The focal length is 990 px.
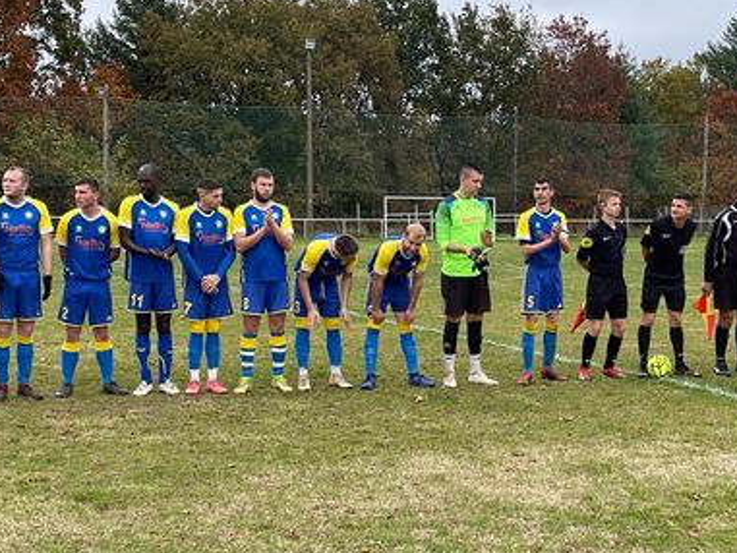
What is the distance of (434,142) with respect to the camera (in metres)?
40.5

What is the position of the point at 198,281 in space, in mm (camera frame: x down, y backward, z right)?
(45, -8938, -1500)

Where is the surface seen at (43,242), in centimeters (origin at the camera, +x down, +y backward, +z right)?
(-29, -886, -280)

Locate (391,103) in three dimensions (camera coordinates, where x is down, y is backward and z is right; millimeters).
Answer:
(-10311, -59526, 1413)

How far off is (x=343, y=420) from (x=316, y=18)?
50.9 m

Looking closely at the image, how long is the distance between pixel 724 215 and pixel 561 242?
176 cm

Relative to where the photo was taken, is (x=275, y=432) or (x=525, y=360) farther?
(x=525, y=360)

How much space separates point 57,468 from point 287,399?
8.72 feet

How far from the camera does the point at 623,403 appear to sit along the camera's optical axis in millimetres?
8180

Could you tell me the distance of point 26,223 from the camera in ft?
28.7

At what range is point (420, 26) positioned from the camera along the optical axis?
64684 mm

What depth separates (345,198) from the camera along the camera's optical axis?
129 feet

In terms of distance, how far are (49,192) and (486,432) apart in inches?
1119

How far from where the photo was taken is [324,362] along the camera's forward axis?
421 inches

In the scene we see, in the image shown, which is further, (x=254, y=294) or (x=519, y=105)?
(x=519, y=105)

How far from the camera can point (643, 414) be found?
7672 millimetres

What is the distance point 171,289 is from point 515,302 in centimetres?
866

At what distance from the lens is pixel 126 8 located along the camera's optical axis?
181ft

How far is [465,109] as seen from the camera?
6308 centimetres

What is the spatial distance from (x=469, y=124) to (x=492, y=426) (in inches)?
1364

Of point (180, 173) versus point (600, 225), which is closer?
point (600, 225)

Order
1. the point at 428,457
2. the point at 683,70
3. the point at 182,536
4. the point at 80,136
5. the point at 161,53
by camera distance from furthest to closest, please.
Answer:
1. the point at 683,70
2. the point at 161,53
3. the point at 80,136
4. the point at 428,457
5. the point at 182,536

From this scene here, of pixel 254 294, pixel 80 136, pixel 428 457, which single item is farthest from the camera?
pixel 80 136
